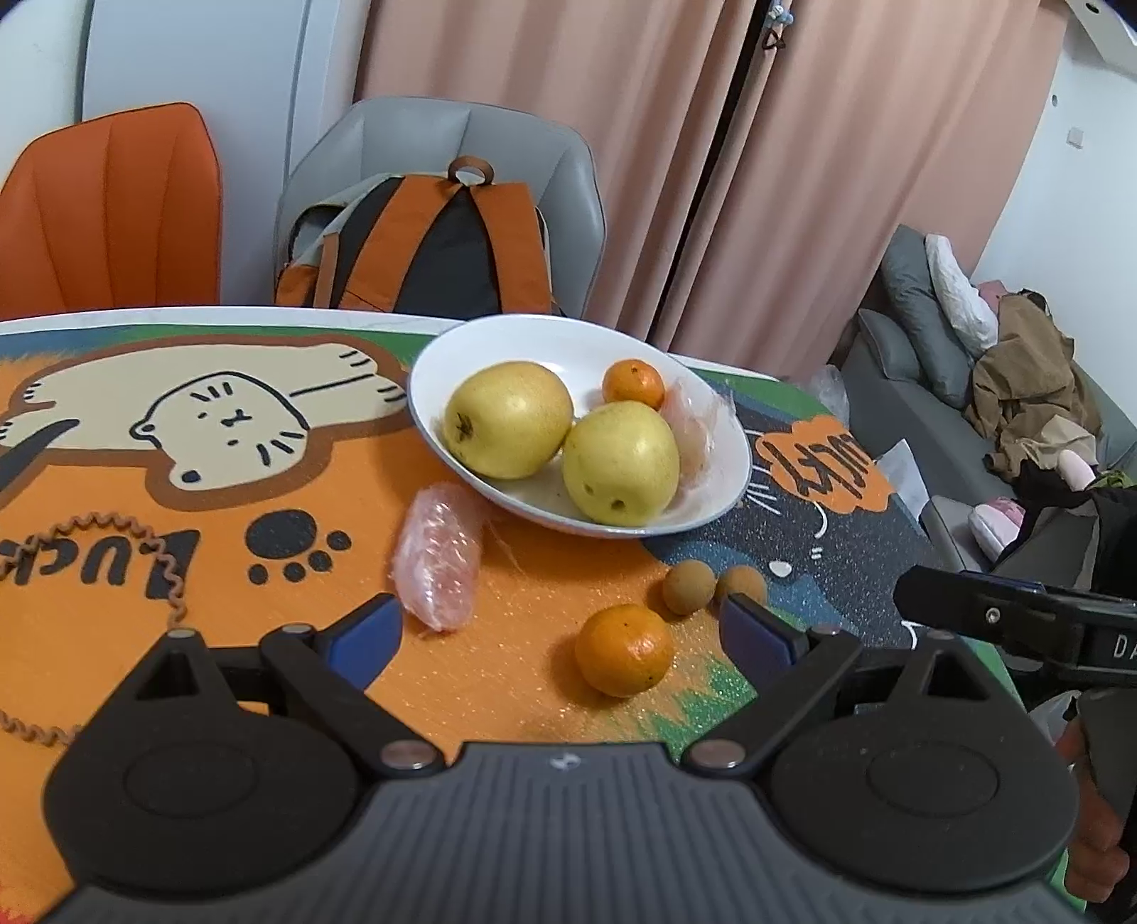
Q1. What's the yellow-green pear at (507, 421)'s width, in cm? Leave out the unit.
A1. 6.6

